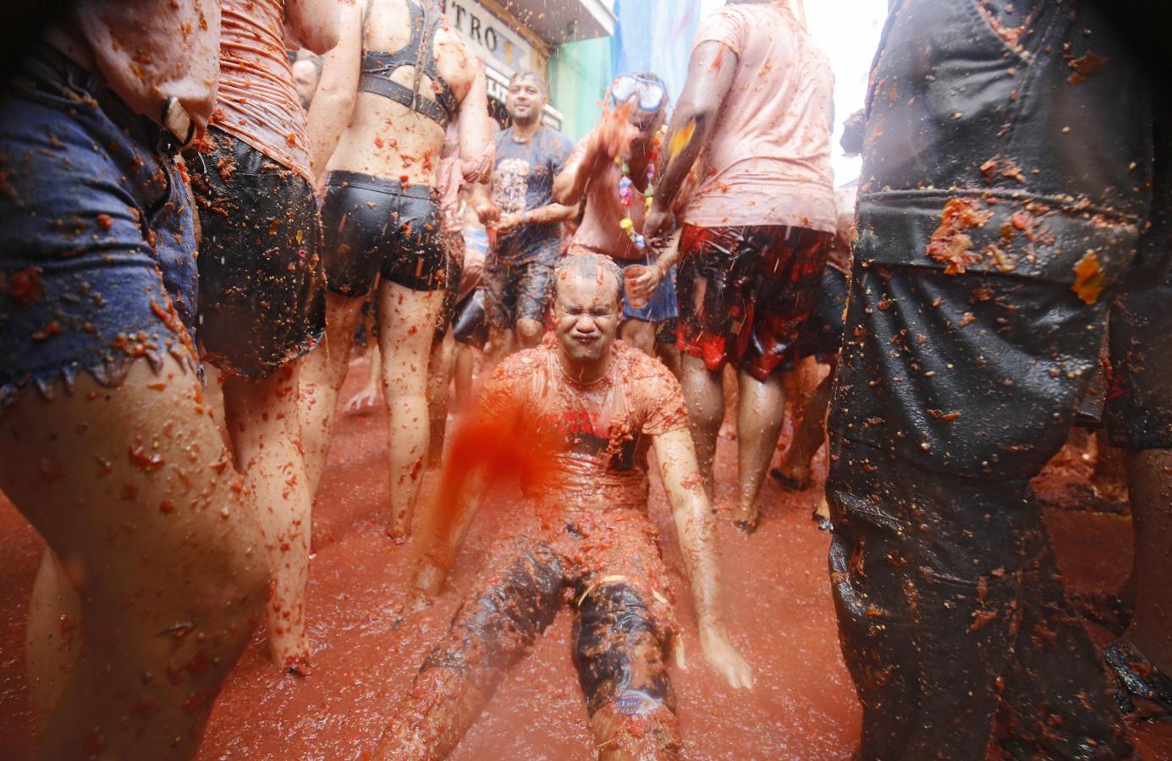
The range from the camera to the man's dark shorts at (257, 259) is 1.0 m.
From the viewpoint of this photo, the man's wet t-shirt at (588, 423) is 1.5 m away.
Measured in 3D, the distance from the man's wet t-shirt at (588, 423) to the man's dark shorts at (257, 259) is 0.8 m.
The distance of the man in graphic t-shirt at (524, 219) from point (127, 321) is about 2.0 m.
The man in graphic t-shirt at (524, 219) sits 2.5 m from the camera.
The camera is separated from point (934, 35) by 0.8 m.
